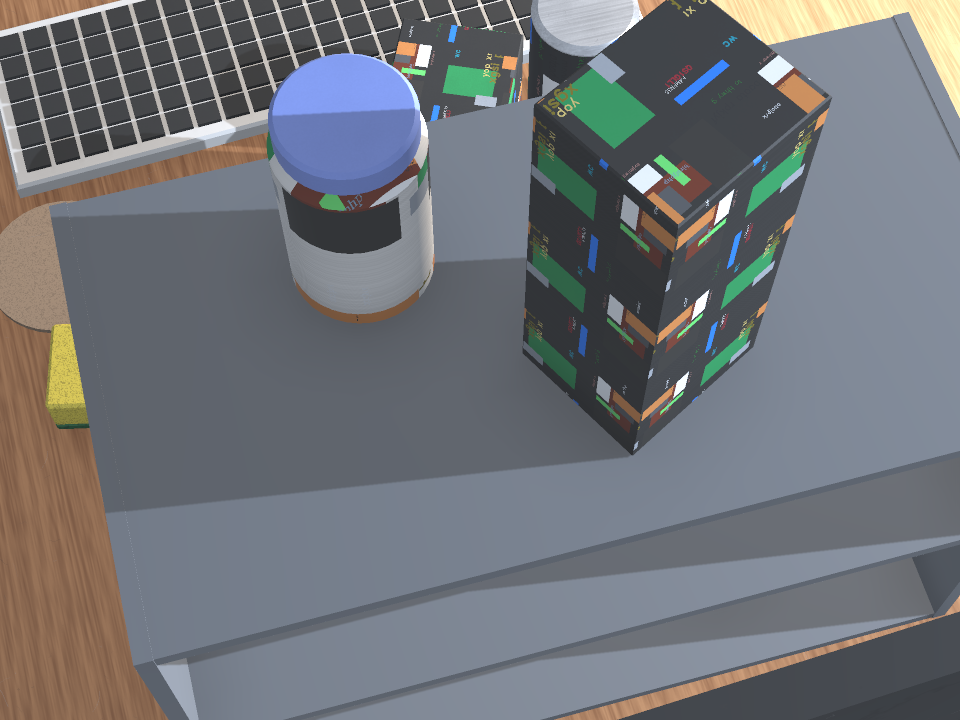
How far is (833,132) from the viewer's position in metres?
0.792

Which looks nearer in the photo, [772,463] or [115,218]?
[772,463]

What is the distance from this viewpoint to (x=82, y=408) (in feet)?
3.284

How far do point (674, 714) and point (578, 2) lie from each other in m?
0.550

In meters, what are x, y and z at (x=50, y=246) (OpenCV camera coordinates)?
(-0.276, -0.073, 1.080)

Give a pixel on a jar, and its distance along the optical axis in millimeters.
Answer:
(353, 186), 645 millimeters

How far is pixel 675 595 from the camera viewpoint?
830 millimetres

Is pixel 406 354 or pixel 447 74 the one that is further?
pixel 447 74

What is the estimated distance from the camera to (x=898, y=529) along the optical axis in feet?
2.774

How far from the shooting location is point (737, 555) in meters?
0.840

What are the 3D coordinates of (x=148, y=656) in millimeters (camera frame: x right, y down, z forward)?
(-134, 120, 679)

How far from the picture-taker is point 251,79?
1.122m

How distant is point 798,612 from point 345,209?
17.29 inches

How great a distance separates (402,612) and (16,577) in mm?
282

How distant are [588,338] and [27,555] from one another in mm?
463

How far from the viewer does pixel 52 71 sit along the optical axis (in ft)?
3.693

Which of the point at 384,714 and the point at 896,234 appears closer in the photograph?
the point at 896,234

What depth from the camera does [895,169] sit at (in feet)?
2.567
